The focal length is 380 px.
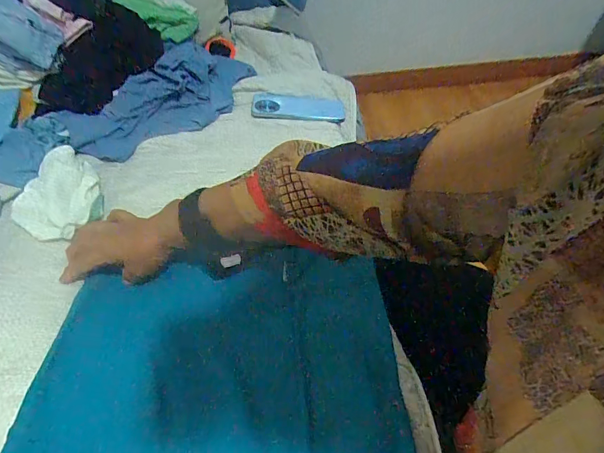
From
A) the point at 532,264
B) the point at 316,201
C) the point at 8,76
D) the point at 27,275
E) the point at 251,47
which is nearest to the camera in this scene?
the point at 532,264

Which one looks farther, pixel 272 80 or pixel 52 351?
pixel 272 80

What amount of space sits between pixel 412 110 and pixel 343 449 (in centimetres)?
59.8

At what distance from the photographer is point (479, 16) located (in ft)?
1.989

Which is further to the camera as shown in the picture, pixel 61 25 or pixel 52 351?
pixel 61 25

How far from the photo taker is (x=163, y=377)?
0.372m

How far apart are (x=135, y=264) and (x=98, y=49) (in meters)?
0.492

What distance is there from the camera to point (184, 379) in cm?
37.7

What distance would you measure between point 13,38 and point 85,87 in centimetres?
11.5

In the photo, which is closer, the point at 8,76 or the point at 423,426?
the point at 423,426

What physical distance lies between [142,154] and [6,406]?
1.324 feet

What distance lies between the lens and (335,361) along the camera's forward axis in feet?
1.309

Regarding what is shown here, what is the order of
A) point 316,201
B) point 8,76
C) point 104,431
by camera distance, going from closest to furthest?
1. point 316,201
2. point 104,431
3. point 8,76

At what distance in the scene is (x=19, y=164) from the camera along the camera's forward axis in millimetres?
578

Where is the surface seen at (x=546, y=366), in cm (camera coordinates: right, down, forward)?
(14.0, 8.0, 21.7)

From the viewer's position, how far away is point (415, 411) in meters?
0.371

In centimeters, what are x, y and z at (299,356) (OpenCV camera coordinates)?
(-0.3, 13.8, 39.9)

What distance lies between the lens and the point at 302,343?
1.326 ft

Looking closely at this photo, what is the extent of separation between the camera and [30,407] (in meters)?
0.331

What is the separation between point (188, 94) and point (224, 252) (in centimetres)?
39.0

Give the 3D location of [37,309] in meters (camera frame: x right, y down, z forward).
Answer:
(-0.290, 0.091, 0.414)

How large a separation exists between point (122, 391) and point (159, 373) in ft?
0.113

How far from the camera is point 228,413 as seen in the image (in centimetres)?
36.9
